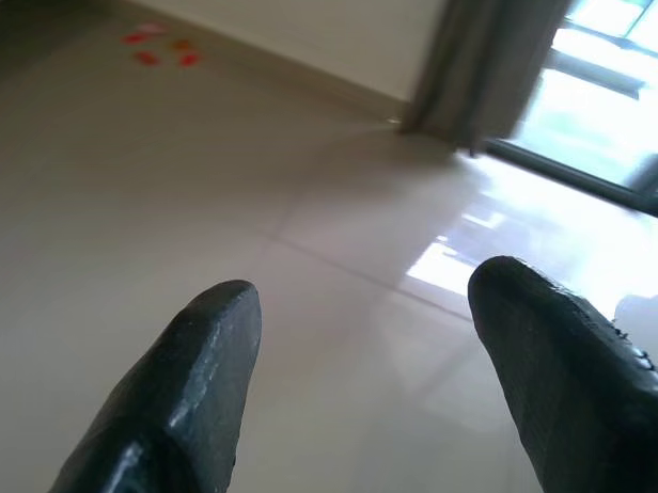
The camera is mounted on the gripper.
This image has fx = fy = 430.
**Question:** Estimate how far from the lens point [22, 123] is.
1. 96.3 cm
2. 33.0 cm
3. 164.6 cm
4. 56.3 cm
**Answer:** 1.

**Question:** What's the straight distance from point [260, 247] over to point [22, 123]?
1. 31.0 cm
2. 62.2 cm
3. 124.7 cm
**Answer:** 2.

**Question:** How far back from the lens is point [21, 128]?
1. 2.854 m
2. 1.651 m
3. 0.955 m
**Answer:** 3.

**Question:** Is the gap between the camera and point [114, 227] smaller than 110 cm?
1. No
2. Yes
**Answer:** 2.

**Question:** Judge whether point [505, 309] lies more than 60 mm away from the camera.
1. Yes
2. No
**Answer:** 1.

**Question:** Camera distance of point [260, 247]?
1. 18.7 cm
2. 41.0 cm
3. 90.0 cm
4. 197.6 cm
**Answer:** 3.

